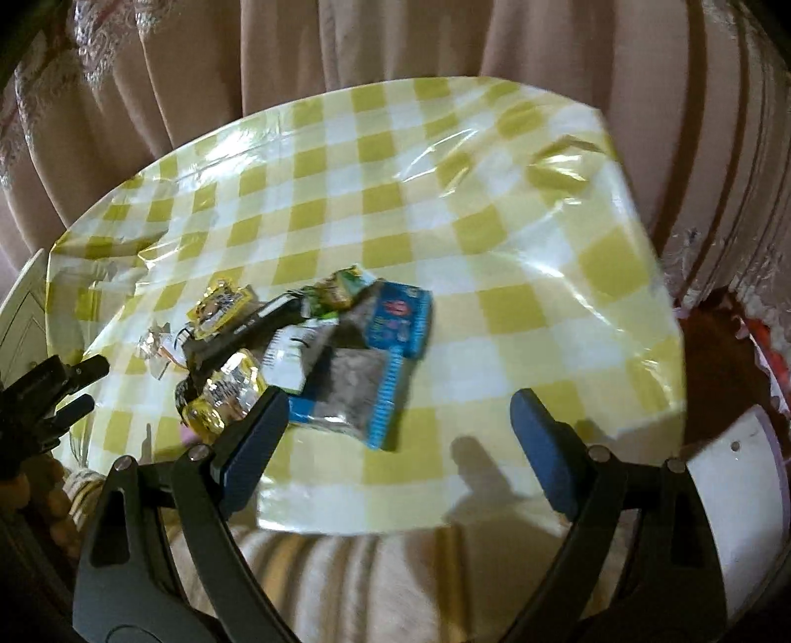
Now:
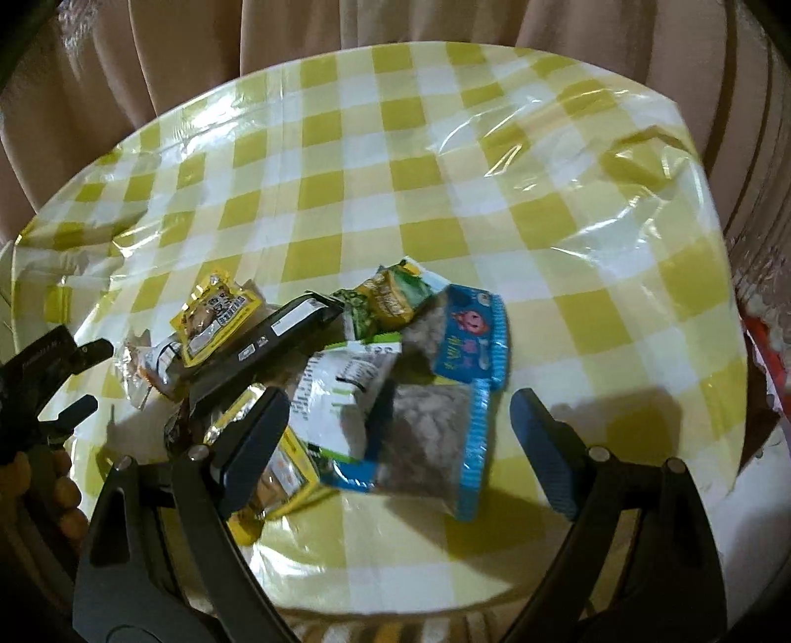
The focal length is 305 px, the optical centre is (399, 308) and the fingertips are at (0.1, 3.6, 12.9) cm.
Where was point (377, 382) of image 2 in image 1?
[319, 343]
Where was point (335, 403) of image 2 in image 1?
[288, 354]
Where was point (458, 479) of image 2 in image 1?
[371, 416]
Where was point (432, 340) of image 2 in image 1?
[364, 319]
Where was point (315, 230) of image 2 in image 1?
[300, 247]
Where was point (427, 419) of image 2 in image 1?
[353, 372]
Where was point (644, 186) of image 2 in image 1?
[564, 190]
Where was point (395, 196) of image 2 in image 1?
[363, 218]
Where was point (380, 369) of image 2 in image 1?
[321, 334]
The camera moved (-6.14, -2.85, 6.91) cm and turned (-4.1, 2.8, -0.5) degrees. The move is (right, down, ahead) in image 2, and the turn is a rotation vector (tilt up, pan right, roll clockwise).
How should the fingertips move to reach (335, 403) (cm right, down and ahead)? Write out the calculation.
In image 1: (288, 354)
Lens distortion: small
Corrected for the turn = (288, 354) rotated by (4.1, -2.8, 0.5) degrees = (271, 332)
Disparity in y = 332 - 403 = -71 px
Pixels from centre = 332 - 308 = 24 px
Depth = (focal length * move down - pixels from centre * move ahead) / disparity = (305 * (-2.85) - 24 * 6.91) / (-71) = (-869.25 - 165.84) / (-71) = -1035.09 / (-71) = 14.6 cm
Right of the camera: about -3.2 cm
Down from the camera: about 4.8 cm
Offset = (right, down, depth) - fingertips = (-3.2, 4.8, 14.6) - (0.1, 3.6, 12.9) = (-3.3, 1.2, 1.7) cm
Is that point where the fingertips would close? maybe
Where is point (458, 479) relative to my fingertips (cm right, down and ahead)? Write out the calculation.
In image 1: (371, 416)
Lens distortion: too large to triangulate
Depth by eye: about 14.0 cm
Right of the camera: about 3.1 cm
Down from the camera: about 8.9 cm
Offset = (right, down, depth) - fingertips = (3.1, 8.9, 14.0) - (0.1, 3.6, 12.9) = (3.0, 5.3, 1.1) cm
Is that point where the fingertips would close? no
